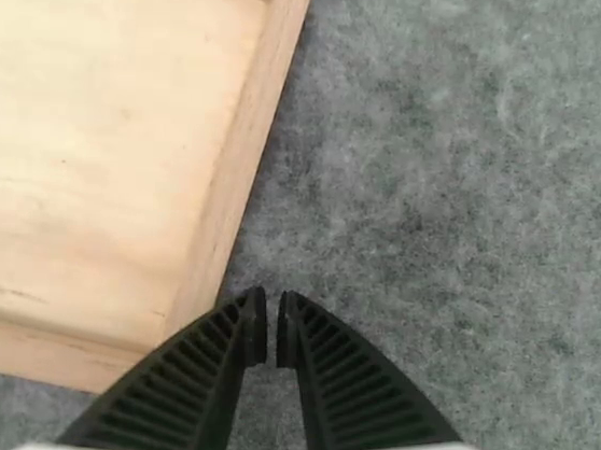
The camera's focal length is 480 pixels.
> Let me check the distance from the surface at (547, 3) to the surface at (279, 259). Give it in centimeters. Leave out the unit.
13.3
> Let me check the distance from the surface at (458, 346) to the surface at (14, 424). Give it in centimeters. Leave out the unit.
12.5
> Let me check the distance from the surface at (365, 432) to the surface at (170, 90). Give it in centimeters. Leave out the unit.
10.0
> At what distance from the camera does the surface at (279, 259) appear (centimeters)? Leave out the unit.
14.0
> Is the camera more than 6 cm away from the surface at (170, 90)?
Yes
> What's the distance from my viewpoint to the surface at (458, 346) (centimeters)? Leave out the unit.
15.1
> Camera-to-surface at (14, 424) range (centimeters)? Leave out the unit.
12.1
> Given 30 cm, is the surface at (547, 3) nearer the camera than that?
Yes
